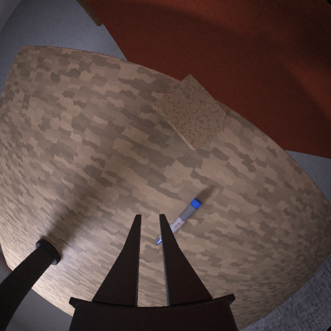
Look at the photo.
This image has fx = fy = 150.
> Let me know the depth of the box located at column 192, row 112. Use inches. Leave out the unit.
6.6
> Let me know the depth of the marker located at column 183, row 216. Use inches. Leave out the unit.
9.3
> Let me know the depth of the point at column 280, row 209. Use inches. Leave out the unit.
9.7
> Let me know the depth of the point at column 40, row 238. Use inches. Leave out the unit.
11.5
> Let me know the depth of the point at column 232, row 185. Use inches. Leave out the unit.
9.5
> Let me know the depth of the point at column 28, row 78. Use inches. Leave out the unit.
8.3
